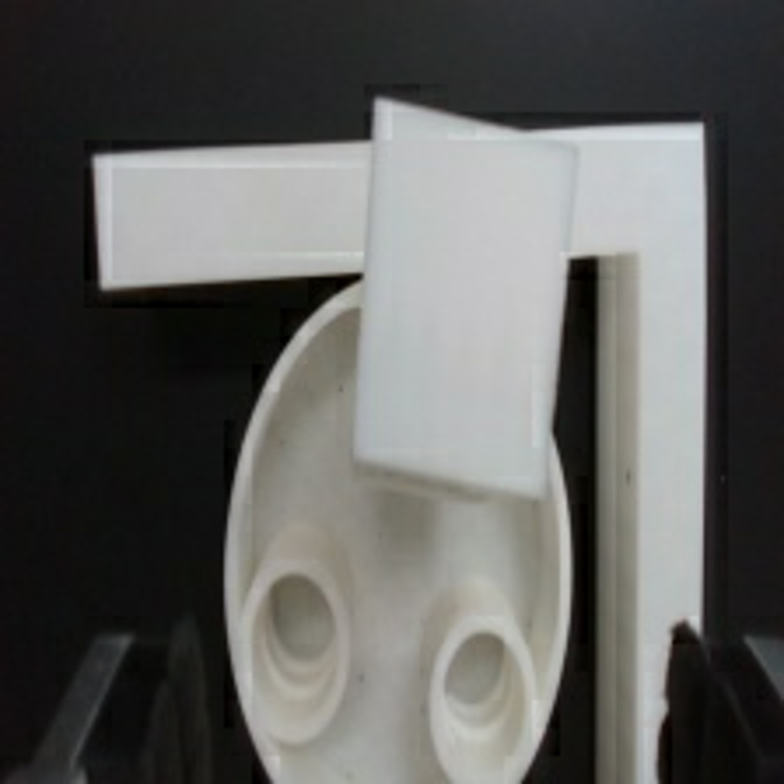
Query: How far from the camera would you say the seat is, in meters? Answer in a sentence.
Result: From where the picture was taken, the seat is about 0.157 m away.
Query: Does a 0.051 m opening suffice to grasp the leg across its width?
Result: yes
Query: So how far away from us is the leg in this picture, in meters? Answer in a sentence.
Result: From the lens, the leg is about 0.096 m away.
